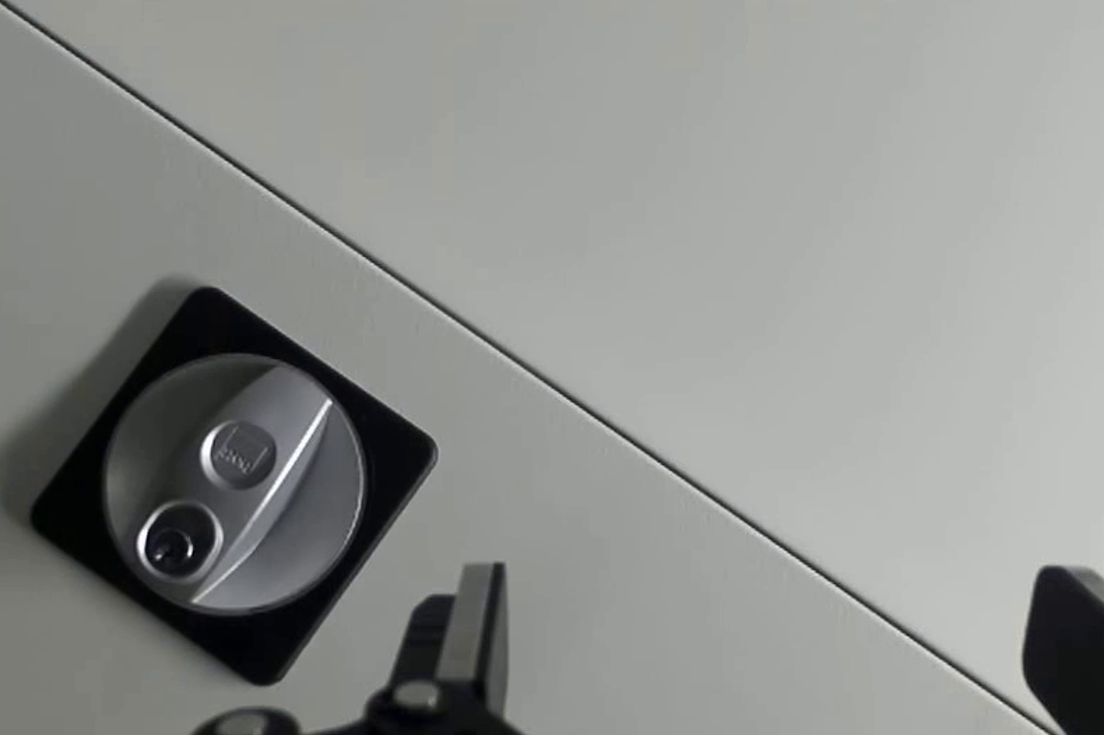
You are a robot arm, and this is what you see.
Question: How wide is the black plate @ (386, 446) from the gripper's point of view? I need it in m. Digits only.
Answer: 0.090

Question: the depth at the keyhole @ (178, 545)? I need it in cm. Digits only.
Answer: 27.1

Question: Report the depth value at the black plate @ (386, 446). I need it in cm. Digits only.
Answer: 29.0

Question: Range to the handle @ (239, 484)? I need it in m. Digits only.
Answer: 0.275

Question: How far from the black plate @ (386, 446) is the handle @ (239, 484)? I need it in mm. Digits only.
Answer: 43

